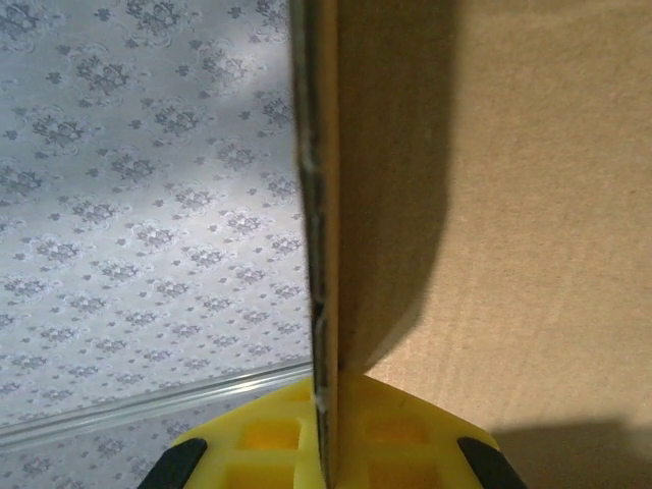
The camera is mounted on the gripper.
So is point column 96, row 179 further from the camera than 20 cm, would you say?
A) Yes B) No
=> A) Yes
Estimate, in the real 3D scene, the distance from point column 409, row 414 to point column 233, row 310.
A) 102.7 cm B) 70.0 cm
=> B) 70.0 cm
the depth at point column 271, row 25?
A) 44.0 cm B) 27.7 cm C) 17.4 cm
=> A) 44.0 cm
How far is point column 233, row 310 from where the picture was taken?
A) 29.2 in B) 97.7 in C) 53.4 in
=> A) 29.2 in
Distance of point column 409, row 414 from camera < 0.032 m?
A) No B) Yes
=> A) No
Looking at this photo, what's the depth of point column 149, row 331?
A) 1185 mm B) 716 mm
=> B) 716 mm
